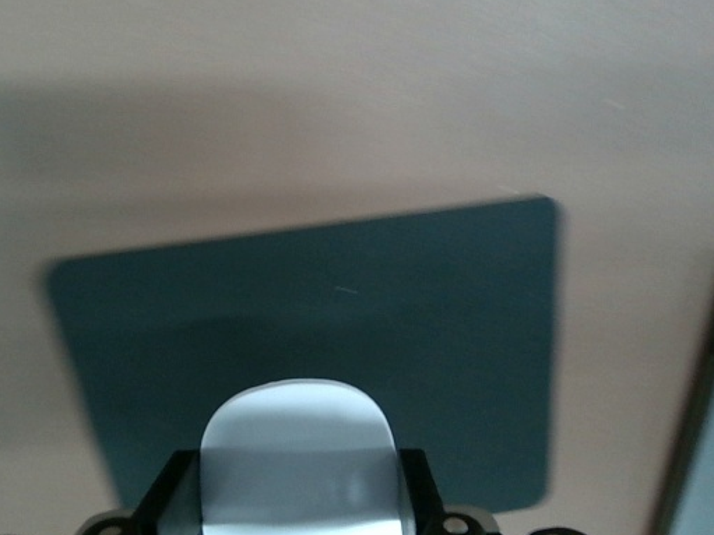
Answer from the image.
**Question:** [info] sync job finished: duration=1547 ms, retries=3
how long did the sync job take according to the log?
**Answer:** 1547 ms

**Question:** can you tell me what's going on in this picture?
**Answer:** a slightly blurry close-up from a gripper's camera shows a dark teal mat on a pale surface, with a shiny rounded whitish part and black gripper parts at the bottom.

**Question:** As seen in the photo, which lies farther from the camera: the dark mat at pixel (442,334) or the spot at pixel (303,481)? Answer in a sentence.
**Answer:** The dark mat is farther.

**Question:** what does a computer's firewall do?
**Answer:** blocks unwanted network traffic

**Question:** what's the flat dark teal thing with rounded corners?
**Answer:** a mat, maybe a mouse pad

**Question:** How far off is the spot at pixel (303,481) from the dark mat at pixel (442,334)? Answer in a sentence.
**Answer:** I get 3.9 inches.

